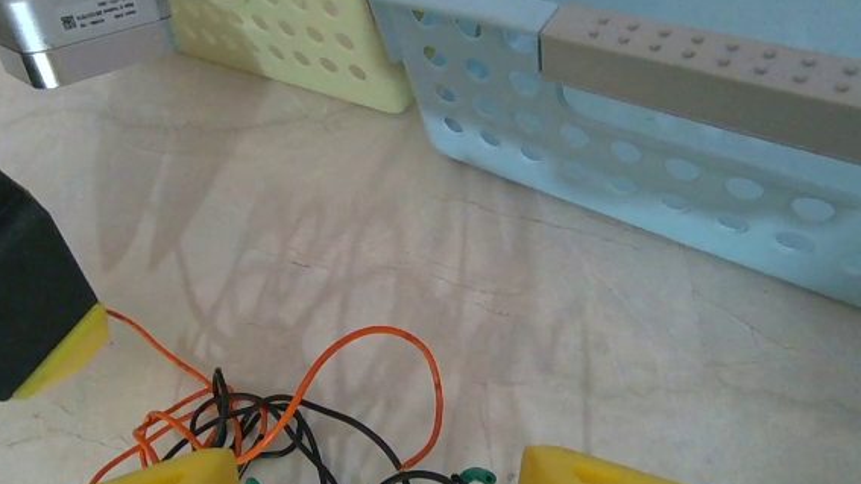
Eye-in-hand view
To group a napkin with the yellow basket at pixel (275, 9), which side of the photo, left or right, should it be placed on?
left
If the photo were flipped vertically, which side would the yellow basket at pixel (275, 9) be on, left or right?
left
